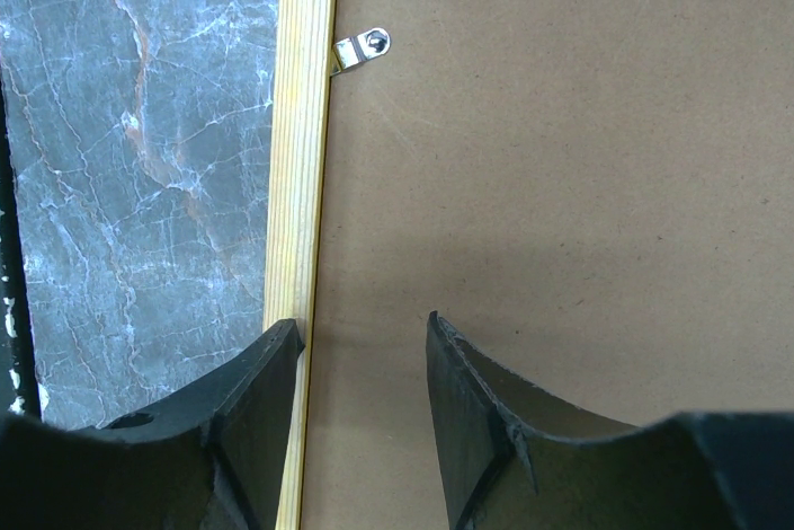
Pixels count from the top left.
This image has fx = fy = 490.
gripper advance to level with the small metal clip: 6.3 cm.
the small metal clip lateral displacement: Right 0.2 cm.
